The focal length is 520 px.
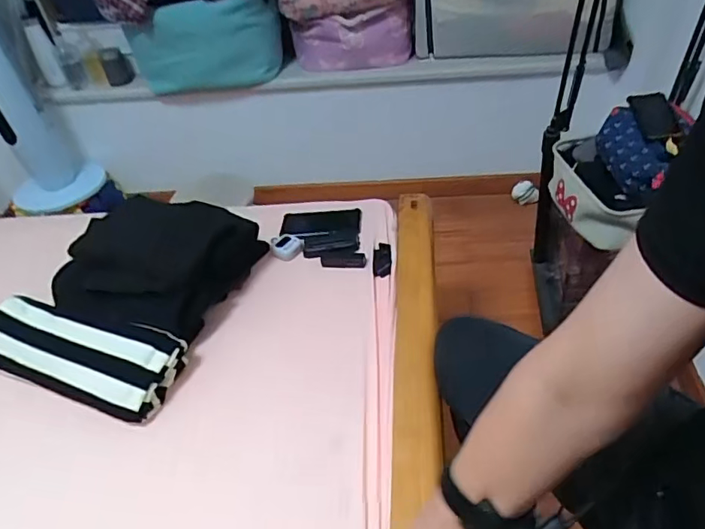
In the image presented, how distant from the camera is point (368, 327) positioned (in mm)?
953

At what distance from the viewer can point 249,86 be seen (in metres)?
1.752

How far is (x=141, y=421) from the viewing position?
795 millimetres

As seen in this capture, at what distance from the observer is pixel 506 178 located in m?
1.893

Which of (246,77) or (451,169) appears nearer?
(246,77)

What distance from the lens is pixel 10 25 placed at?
5.276 ft

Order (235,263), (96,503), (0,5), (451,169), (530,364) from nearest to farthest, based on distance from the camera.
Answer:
(530,364) < (96,503) < (235,263) < (0,5) < (451,169)

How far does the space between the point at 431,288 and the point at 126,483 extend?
0.549 metres

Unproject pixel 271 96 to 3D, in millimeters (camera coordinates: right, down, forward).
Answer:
(-270, -566, 1780)

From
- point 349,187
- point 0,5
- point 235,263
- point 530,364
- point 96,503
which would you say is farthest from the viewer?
point 349,187

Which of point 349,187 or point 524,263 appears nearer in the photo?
point 524,263

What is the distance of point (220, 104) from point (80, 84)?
1.436ft

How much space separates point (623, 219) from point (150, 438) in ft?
3.127

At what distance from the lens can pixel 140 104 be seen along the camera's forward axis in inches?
72.15

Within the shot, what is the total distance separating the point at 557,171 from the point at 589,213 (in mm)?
148

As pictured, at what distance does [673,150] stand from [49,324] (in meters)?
1.171

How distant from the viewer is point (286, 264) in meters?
1.031

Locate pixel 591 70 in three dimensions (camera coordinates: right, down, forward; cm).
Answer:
(72.0, -58.5, 151.9)

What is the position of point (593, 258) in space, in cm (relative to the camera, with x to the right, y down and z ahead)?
(53.4, -1.3, 111.6)

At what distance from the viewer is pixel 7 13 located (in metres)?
1.588

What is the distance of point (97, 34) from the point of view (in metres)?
1.720

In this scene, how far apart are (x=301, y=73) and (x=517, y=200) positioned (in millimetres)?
877

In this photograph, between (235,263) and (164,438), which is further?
(235,263)
